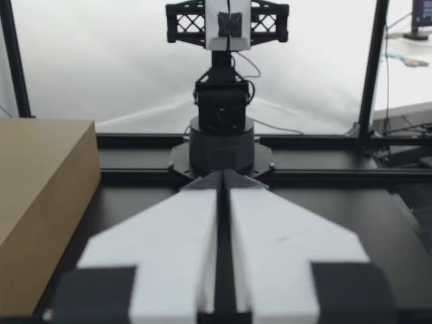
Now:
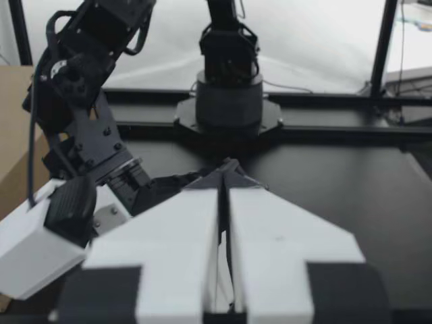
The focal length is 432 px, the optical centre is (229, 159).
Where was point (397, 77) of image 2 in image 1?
[384, 115]
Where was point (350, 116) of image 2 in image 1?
[340, 158]
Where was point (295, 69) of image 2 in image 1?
[285, 110]
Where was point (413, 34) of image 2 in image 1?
[399, 69]
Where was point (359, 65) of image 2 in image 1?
[347, 107]
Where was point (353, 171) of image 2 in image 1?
[343, 215]
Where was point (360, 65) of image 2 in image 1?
[349, 107]
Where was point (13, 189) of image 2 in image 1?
[13, 248]
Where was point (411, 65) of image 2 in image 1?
[398, 102]
